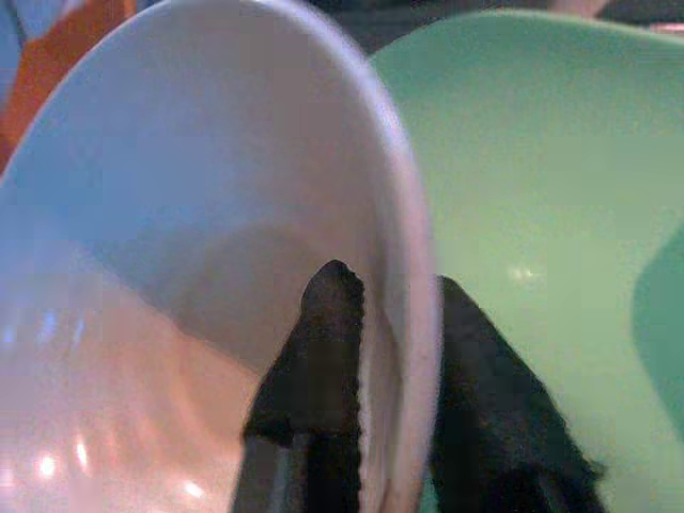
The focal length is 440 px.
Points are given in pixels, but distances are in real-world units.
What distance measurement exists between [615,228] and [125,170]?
0.466 feet

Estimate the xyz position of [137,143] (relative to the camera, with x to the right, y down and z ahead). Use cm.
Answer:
(-6.3, -3.4, 13.0)

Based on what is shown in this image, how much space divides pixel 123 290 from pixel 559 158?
145mm

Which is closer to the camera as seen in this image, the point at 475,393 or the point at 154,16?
the point at 475,393

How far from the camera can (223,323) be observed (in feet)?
0.458

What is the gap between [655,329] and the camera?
10.1 centimetres

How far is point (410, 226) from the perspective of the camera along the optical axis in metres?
0.062

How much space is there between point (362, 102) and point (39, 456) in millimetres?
147

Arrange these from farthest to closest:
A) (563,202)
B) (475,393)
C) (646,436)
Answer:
(563,202) > (646,436) > (475,393)

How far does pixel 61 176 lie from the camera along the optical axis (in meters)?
0.133

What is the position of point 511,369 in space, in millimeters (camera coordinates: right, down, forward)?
(24, 17, 63)

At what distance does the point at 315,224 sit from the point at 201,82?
0.156 ft

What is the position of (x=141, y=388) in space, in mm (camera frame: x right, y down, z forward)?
(-67, 44, 143)

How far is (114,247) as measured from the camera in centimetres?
14.5

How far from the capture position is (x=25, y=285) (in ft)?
0.455

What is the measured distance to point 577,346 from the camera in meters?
0.110

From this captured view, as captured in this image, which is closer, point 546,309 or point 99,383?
point 546,309

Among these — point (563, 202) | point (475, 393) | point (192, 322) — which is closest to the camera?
point (475, 393)

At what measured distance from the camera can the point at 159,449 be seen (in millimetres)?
136

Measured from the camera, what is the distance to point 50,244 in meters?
0.140

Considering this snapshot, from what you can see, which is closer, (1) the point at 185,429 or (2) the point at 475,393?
(2) the point at 475,393

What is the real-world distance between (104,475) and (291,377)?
0.110 meters
